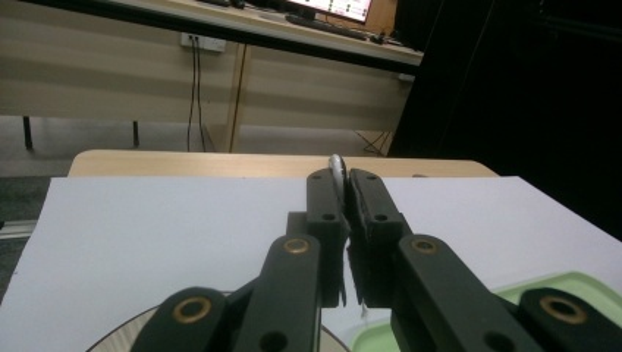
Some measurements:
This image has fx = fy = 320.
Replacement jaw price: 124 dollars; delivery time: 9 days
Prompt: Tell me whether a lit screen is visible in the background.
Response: Yes, part of a lit screen is visible at the top.

Prompt: Would you say the spot at (336, 170) or the point at (471, 257) is farther from the camera?
Response: the point at (471, 257)

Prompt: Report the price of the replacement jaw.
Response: The replacement jaw costs 124 dollars.

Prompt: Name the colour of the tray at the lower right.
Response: The tray is light green.

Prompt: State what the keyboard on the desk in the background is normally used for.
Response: It is normally used for typing on a computer.

